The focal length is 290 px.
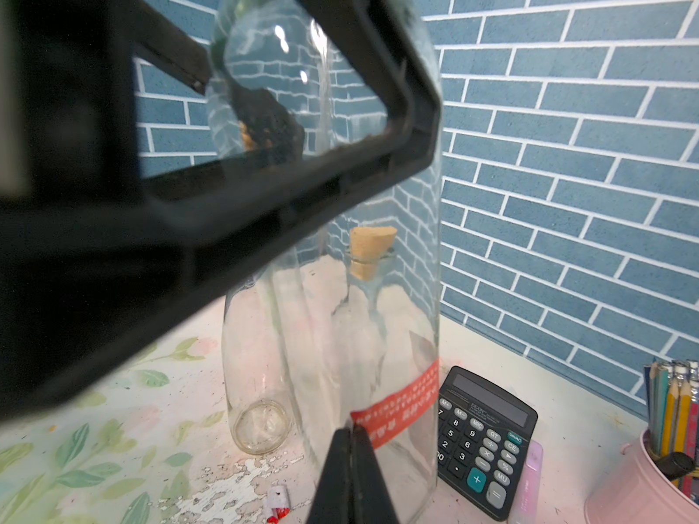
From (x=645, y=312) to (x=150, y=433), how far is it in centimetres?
71.6

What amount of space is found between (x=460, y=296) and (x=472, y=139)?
0.981 feet

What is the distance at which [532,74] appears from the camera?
0.48m

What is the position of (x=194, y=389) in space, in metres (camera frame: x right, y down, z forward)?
(-0.220, 0.169, 0.407)

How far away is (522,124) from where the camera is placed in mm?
508

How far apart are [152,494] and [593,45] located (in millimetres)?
760

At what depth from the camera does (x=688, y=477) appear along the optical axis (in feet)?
0.89

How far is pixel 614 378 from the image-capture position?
50.1 centimetres

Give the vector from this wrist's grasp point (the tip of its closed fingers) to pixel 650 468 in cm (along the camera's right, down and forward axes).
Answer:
(27.8, 12.4, 17.7)

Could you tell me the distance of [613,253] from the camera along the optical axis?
46.8 cm

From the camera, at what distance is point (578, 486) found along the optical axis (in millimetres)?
362

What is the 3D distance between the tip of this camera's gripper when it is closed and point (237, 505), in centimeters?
29.5

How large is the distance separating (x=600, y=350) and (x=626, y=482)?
0.27 m

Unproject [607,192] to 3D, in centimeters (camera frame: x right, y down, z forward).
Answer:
(38.9, -9.8, 45.7)

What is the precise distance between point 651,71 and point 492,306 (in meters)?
0.39

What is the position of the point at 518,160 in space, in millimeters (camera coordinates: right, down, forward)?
(292, -164, 523)

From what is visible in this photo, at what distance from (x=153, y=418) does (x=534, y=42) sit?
0.74 m

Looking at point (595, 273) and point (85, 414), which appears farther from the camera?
point (595, 273)

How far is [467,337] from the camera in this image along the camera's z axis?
0.60 metres

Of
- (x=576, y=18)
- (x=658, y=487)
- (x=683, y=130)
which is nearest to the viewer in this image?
(x=658, y=487)

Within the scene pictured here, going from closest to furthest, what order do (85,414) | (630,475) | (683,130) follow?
(630,475) < (85,414) < (683,130)

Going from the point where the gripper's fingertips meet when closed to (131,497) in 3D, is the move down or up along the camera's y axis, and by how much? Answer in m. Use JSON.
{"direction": "down", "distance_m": 0.170}

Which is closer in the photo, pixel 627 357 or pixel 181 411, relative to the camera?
pixel 181 411

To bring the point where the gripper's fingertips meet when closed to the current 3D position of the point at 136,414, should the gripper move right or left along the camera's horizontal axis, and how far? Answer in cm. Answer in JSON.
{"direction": "left", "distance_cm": 27.1}

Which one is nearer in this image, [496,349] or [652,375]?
[652,375]

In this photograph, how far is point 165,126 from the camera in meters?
0.52

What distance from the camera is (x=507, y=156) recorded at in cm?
53.1
